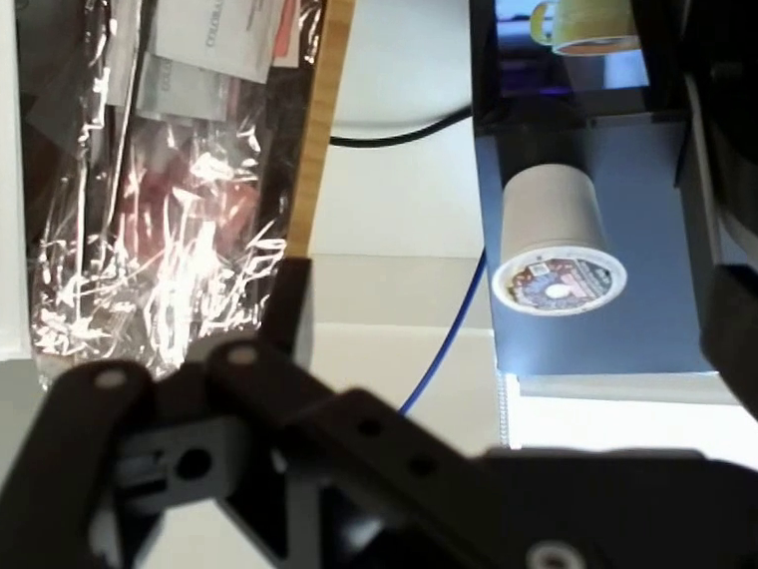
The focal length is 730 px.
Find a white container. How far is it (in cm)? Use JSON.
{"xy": [557, 278], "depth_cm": 27.4}
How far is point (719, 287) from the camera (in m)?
0.153
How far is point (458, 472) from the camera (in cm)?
8.3
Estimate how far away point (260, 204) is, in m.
0.265
